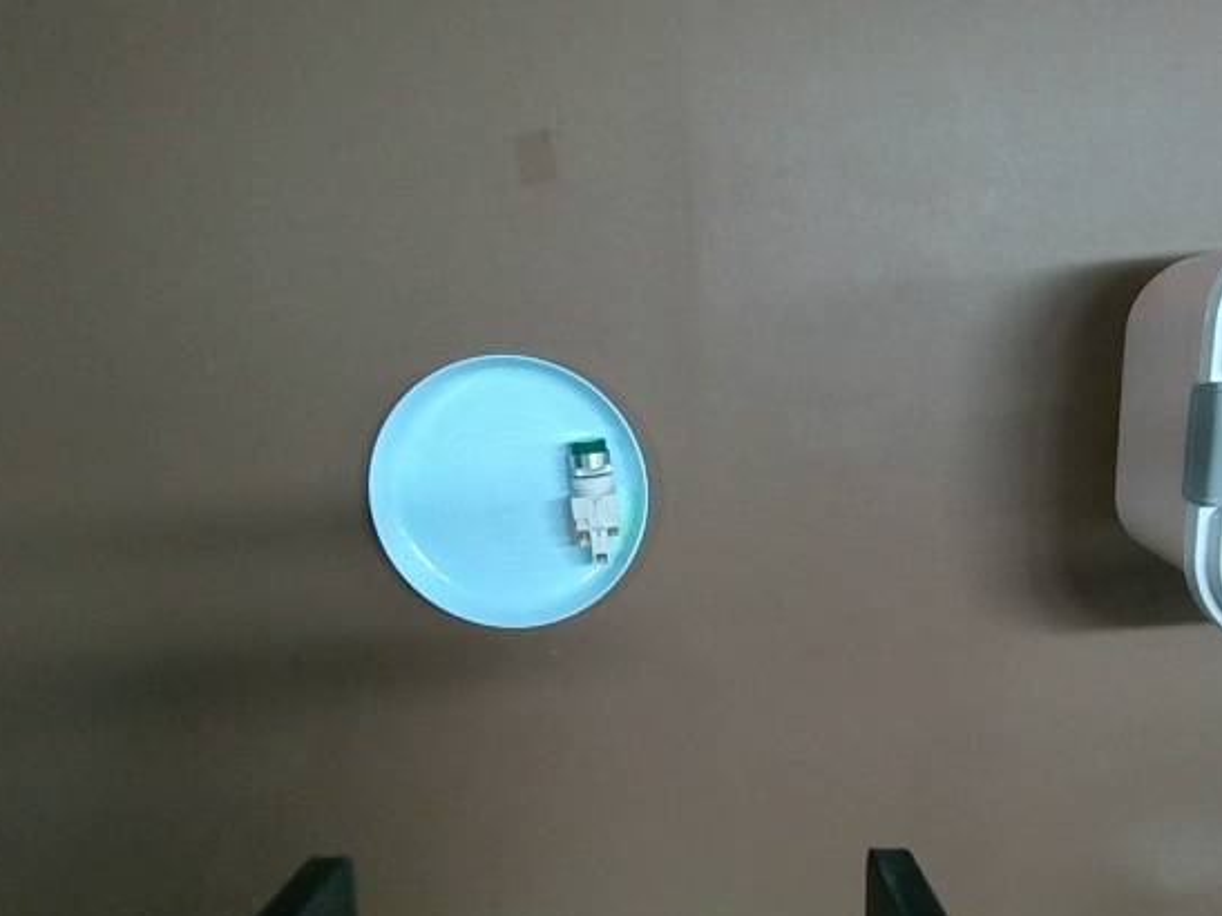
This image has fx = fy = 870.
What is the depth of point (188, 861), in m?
0.653
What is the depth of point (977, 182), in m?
0.552
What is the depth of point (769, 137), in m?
0.541
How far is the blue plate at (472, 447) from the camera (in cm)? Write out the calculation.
Physical size: about 18.5 cm
Edge pixels: (369, 491), (646, 491)
Size in pixels = 646 - 369 = 277 px
Depth = focal length * physical size / size in pixels = 870 * 18.5 / 277 = 58.1 cm
